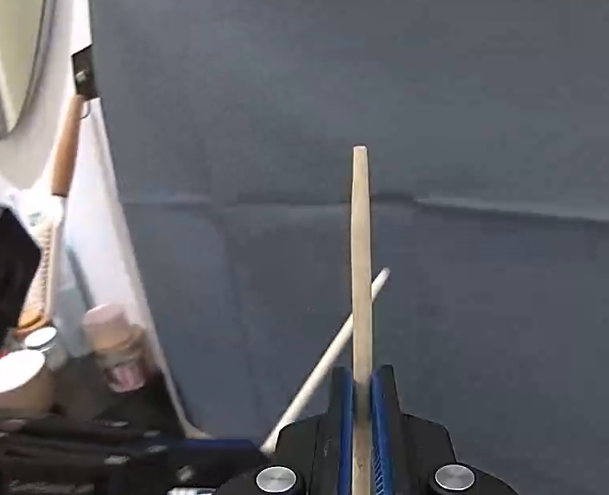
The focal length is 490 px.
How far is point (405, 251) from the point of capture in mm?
324

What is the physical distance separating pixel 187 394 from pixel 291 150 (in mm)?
382

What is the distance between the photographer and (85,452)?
145mm

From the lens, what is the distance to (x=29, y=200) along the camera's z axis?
68.9cm

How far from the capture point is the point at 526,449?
0.313 metres

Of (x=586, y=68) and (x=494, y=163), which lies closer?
(x=586, y=68)

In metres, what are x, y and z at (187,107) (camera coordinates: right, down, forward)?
(-0.105, -0.123, 0.417)

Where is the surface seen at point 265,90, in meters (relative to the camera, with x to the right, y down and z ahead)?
(-0.030, -0.117, 0.354)

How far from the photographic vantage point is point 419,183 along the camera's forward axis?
30.1 cm

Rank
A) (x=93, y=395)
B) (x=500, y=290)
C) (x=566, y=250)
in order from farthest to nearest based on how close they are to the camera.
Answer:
(x=93, y=395) → (x=500, y=290) → (x=566, y=250)

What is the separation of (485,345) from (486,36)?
0.643ft

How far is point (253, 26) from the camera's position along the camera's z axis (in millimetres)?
342

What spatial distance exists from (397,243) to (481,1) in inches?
6.50

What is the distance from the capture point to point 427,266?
316mm

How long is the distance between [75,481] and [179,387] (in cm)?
50.8

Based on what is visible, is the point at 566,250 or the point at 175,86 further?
the point at 175,86

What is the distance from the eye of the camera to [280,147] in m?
0.363

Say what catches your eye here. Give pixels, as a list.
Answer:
- wooden chopstick [361, 273]
